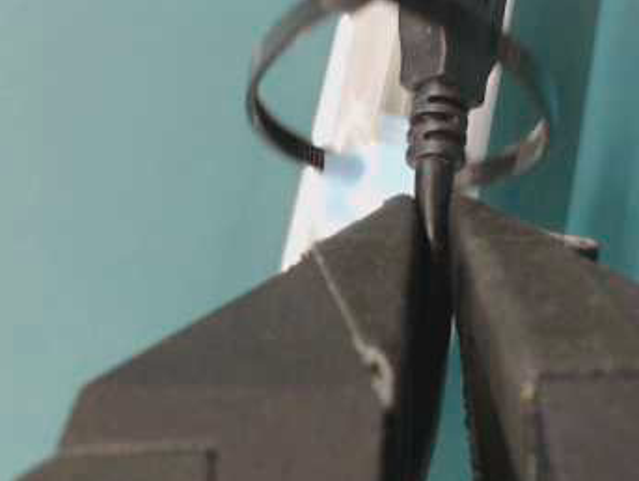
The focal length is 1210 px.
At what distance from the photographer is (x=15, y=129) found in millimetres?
225

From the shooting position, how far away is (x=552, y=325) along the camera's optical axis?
104 millimetres

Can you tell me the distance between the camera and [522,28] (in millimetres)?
237

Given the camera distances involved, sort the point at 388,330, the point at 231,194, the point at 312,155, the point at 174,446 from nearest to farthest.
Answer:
1. the point at 174,446
2. the point at 388,330
3. the point at 312,155
4. the point at 231,194

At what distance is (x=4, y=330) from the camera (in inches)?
8.42

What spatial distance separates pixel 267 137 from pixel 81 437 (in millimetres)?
96

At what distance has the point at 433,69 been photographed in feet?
0.45

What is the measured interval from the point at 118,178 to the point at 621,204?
0.09 meters

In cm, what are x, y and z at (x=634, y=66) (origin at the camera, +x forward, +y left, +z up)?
(23.7, -6.3, 3.5)

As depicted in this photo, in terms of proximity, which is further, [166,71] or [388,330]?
[166,71]

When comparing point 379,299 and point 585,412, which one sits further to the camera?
point 379,299

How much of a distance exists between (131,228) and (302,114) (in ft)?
0.13

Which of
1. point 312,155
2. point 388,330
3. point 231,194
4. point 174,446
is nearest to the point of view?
point 174,446

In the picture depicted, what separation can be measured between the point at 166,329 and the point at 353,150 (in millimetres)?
51

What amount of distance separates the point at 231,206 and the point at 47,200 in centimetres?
3.3

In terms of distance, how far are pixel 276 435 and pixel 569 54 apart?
17.0cm

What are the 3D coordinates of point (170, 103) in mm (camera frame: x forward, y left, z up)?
(228, 28, 26)

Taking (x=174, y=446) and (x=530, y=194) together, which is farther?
(x=530, y=194)

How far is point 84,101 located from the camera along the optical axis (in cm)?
22.7

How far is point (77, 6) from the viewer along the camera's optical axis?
0.23 meters

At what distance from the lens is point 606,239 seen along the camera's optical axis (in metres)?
0.23

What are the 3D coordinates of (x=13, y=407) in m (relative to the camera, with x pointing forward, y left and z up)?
(0.210, 0.052, -0.028)

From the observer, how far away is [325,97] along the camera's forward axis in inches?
7.64
